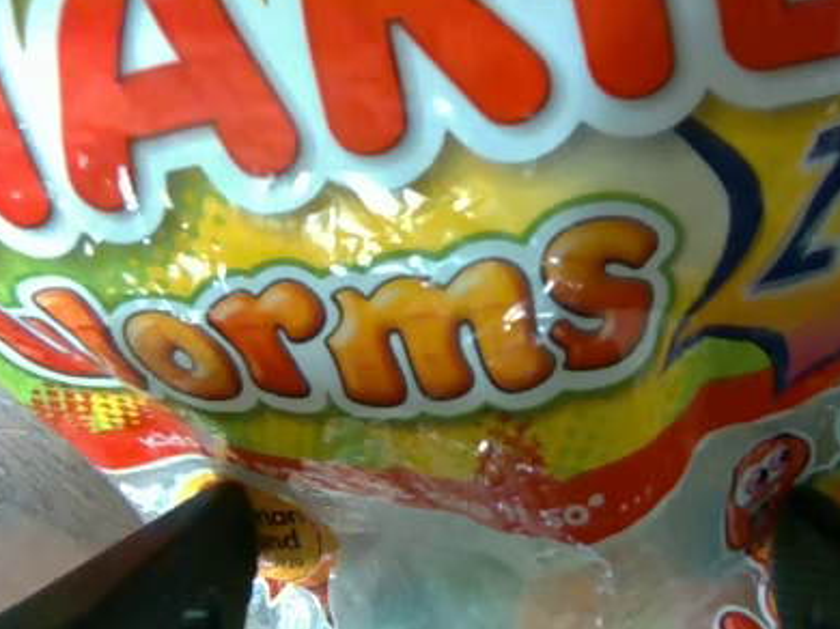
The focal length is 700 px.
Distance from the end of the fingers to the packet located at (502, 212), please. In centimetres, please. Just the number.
5.8

